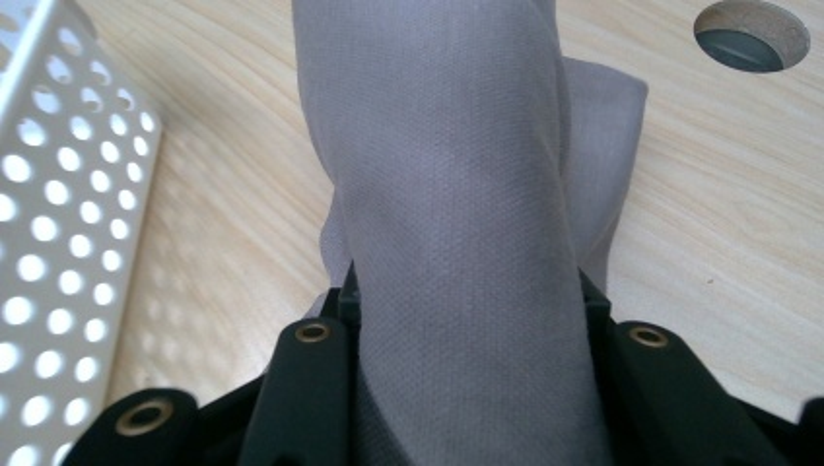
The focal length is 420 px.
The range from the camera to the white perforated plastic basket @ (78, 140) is 6 in.
